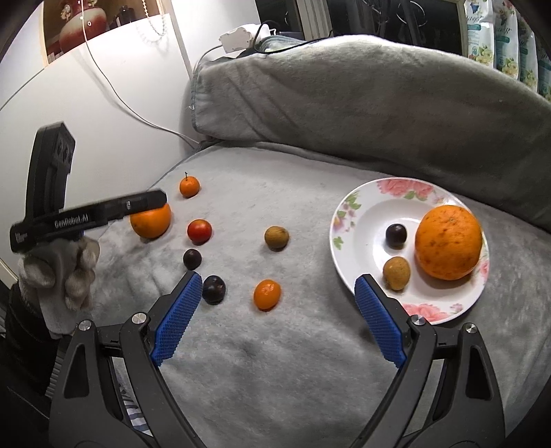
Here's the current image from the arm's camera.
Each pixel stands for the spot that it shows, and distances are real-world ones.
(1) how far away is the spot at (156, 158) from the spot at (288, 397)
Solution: 49.9 cm
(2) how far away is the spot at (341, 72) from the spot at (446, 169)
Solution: 19.6 cm
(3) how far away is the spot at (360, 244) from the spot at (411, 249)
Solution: 5.9 cm
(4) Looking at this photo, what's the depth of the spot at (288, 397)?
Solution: 12.0 cm
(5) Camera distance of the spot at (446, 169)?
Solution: 22.2 cm
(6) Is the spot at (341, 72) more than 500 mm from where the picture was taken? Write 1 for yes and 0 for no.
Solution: 0
